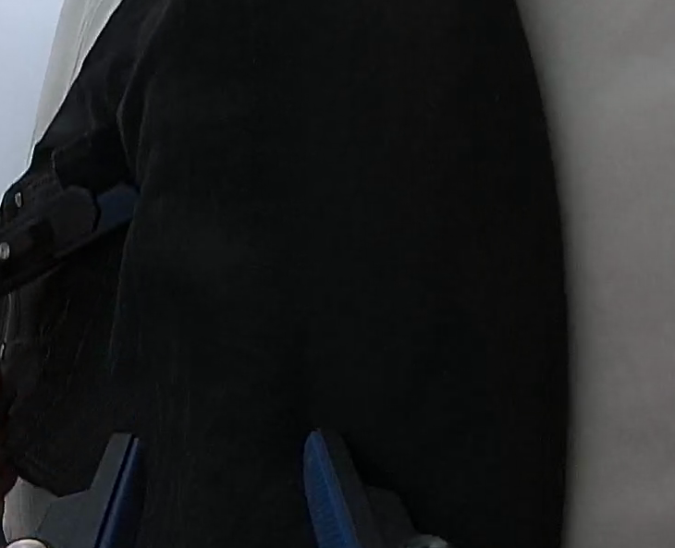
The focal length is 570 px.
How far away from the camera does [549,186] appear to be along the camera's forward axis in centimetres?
10.7

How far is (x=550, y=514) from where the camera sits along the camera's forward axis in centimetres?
9.4

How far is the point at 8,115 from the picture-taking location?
1295 millimetres

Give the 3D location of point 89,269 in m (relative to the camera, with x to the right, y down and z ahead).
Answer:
(-0.110, -0.003, 0.236)

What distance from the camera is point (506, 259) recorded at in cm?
11.0

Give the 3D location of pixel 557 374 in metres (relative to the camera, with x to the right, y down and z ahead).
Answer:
(0.042, 0.018, 0.101)

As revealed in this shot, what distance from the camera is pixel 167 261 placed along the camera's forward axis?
0.18 m

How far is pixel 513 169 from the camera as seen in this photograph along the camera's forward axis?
0.11 metres

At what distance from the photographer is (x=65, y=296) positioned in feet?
0.79

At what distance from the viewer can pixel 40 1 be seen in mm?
1458

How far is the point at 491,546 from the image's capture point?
0.10 meters
